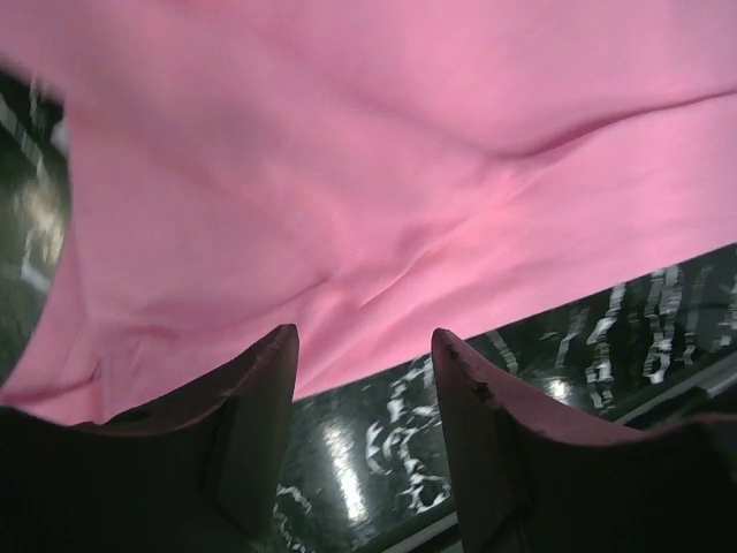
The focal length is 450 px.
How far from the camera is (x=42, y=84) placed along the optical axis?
148mm

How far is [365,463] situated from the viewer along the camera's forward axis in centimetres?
25.8

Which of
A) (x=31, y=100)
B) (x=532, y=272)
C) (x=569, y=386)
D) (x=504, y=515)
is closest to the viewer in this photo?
(x=504, y=515)

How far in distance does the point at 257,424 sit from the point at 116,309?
4.02 inches

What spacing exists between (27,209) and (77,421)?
0.085 m

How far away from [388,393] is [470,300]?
2.69 inches

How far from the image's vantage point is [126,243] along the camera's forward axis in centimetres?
16.9

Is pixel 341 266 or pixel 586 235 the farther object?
pixel 586 235

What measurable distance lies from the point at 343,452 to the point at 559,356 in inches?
6.15

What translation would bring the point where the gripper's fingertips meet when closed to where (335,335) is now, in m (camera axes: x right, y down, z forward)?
(-0.015, 0.007, 0.066)

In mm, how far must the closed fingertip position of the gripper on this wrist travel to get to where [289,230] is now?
68

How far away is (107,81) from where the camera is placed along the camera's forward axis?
15.4 cm

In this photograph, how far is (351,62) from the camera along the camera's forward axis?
7.24 inches

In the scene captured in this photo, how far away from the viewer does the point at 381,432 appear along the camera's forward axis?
10.06 inches

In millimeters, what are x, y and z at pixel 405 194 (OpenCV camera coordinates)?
(17, -41, 211)

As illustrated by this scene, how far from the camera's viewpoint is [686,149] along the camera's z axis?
283 mm

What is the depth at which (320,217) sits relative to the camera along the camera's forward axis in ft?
0.646

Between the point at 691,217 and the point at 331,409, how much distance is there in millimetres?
277

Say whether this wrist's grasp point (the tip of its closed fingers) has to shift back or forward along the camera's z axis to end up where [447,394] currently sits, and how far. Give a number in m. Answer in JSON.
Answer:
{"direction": "back", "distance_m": 0.024}

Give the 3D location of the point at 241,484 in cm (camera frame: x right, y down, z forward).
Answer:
(-2.6, 4.0, 8.9)

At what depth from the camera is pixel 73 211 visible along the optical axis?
0.528ft

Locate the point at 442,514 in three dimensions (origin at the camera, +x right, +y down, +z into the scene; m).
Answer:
(0.049, 0.158, 0.301)

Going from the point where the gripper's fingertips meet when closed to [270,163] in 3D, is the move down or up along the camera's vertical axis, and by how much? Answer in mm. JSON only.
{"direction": "up", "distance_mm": 67}

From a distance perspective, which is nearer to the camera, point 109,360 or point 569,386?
point 109,360

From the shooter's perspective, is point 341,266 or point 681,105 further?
point 681,105

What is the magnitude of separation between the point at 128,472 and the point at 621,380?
0.365 m

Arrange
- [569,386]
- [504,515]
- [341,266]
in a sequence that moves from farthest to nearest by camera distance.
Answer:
[569,386] > [341,266] > [504,515]
